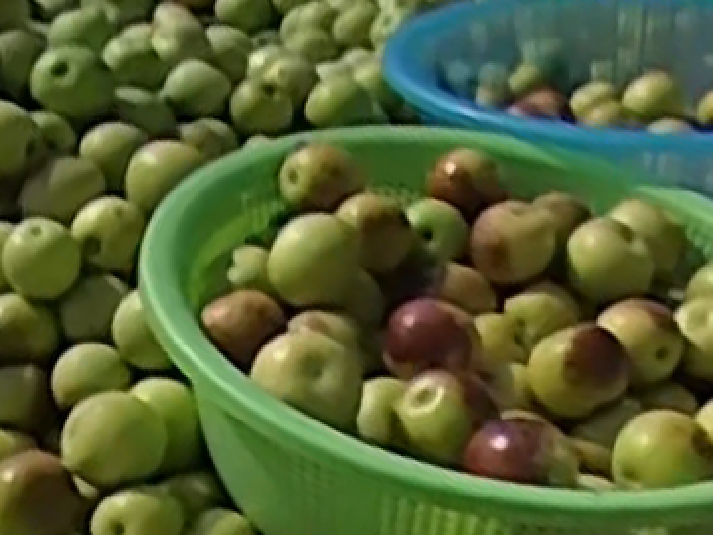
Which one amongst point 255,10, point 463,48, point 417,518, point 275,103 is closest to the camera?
point 417,518

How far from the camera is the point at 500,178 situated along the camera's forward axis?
690 millimetres

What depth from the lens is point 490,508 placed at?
1.424ft

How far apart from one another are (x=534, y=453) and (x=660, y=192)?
0.258 meters

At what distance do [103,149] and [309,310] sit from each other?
184mm

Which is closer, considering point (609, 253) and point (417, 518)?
point (417, 518)

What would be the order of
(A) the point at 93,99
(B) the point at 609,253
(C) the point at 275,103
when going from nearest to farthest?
(B) the point at 609,253
(A) the point at 93,99
(C) the point at 275,103

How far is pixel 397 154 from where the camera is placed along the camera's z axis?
718mm

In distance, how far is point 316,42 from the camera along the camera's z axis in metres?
1.026

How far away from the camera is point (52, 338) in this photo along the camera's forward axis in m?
0.610

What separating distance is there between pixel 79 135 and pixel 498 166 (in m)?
0.202

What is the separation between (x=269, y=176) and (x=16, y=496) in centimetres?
19.1

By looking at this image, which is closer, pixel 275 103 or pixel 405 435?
pixel 405 435

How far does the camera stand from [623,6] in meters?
1.084

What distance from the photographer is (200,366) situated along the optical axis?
1.603 feet

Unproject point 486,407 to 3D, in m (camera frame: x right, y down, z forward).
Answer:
(0.045, 0.049, 0.497)

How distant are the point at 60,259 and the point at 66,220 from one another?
0.037m

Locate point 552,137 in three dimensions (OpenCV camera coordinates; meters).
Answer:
(0.095, -0.064, 0.699)

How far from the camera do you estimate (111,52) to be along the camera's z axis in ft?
2.487

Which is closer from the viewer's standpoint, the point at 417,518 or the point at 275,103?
the point at 417,518

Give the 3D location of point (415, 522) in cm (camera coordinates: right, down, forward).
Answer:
(1.9, 8.2, 46.1)

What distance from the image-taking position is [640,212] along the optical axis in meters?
0.649

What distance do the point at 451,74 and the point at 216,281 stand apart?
404mm
